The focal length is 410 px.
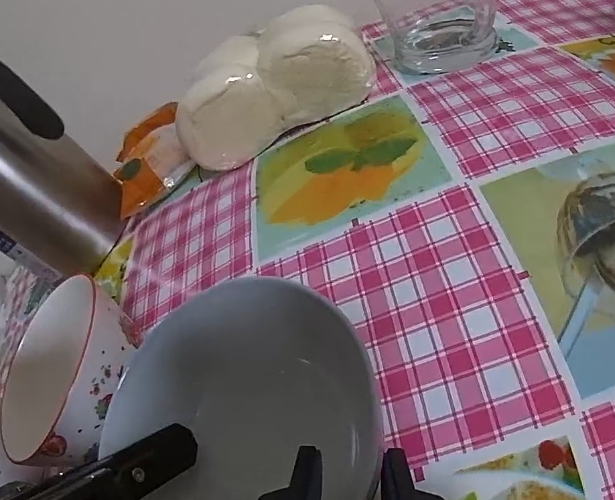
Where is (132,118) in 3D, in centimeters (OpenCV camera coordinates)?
(-21.5, -17.3, 46.3)

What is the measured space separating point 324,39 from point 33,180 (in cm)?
25.7

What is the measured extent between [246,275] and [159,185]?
0.155 m

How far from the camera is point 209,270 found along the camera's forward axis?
0.827 ft

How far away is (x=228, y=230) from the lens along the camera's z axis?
0.867 ft

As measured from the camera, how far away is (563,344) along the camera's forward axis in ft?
0.422

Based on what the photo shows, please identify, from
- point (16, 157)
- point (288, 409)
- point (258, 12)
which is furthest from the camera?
point (258, 12)

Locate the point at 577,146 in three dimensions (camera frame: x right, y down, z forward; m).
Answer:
(0.137, -0.063, 0.179)

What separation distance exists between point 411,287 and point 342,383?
0.065 meters

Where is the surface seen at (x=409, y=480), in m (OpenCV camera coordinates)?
(0.024, 0.055, 0.085)

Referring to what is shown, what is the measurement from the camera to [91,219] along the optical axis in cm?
34.6

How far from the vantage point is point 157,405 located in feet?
0.502

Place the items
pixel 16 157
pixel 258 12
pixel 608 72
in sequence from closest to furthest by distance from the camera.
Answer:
pixel 608 72 < pixel 16 157 < pixel 258 12

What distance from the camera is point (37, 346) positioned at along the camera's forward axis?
9.01 inches

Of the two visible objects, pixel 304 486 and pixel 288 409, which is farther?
pixel 288 409

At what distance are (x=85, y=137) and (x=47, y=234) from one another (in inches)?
8.00

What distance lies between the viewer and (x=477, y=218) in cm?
18.1

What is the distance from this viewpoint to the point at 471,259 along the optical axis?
0.557 feet

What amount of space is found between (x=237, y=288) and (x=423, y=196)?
0.110 meters

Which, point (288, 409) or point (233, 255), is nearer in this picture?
point (288, 409)

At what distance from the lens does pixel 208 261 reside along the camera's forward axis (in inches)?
10.11

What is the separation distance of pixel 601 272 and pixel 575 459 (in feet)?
0.253

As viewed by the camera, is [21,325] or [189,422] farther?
[21,325]
